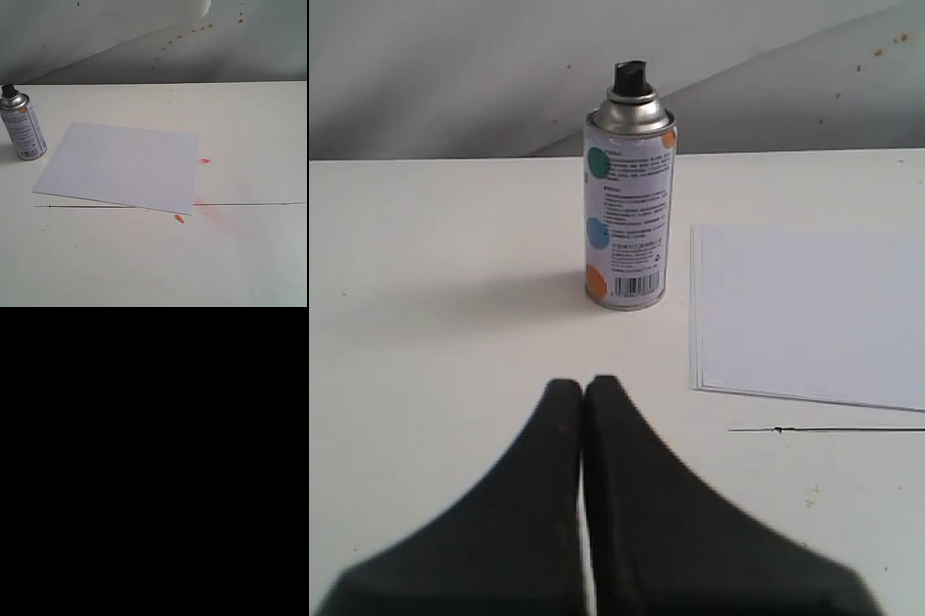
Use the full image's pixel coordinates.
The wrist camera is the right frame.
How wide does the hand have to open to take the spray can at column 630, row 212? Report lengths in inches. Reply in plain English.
Edge to edge, the spray can at column 630, row 212 spans 2.3 inches.
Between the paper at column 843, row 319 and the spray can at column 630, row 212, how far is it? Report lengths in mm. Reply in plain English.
The distance separating the spray can at column 630, row 212 and the paper at column 843, row 319 is roughly 170 millimeters.
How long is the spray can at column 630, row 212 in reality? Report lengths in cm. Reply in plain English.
Physically, the spray can at column 630, row 212 is about 17.0 centimeters in length.
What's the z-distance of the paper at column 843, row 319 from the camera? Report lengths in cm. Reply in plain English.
From where the picture was taken, the paper at column 843, row 319 is about 44.2 centimeters away.
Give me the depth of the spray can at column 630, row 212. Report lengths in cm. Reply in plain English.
Along the camera's viewing axis, the spray can at column 630, row 212 is 40.9 centimeters out.
